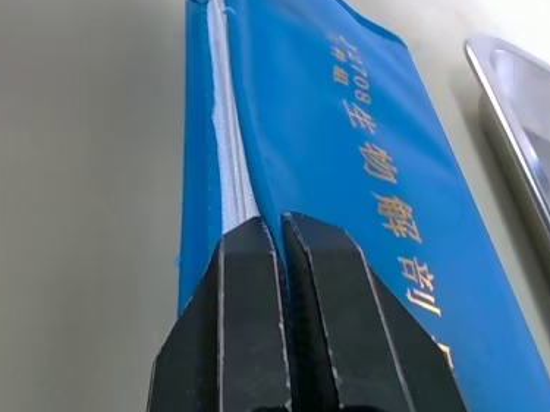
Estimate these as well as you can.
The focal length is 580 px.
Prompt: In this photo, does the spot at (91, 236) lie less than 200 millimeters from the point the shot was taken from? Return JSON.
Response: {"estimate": true}

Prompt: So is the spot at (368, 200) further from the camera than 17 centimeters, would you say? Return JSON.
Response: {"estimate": false}

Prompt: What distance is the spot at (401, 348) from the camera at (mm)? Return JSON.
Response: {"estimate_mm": 67}

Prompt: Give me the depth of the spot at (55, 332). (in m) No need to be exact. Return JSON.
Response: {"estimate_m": 0.09}

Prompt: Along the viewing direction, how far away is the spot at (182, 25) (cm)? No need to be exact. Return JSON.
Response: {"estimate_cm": 18}

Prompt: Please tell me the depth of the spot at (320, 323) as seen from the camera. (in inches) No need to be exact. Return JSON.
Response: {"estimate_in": 3}

